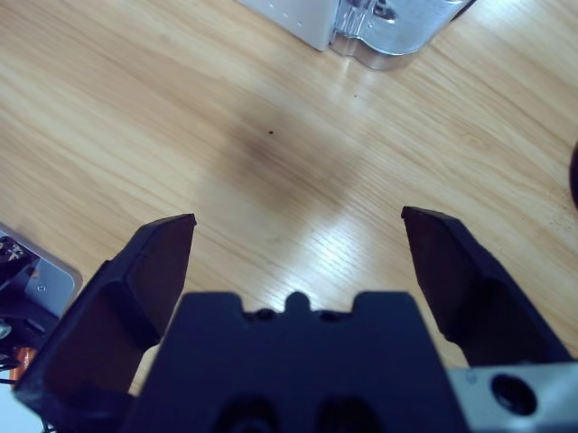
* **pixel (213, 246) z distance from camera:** 23.6 centimeters
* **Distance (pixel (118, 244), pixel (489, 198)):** 32.6 centimeters
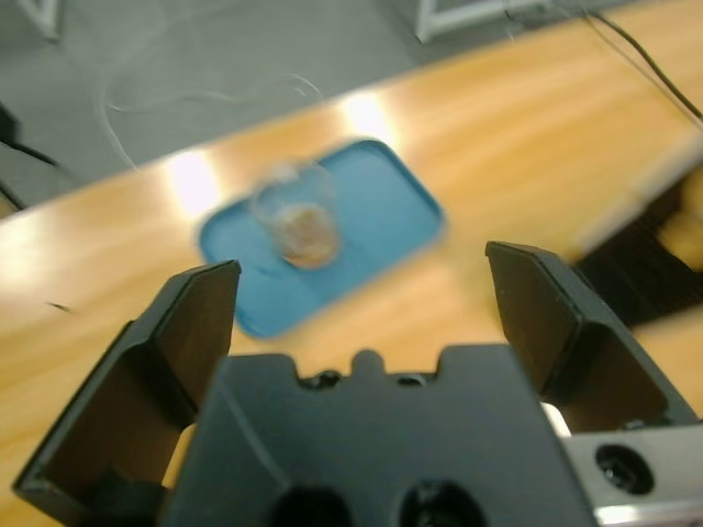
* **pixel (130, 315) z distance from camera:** 32.9 centimeters
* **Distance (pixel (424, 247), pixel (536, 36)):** 38.4 centimeters
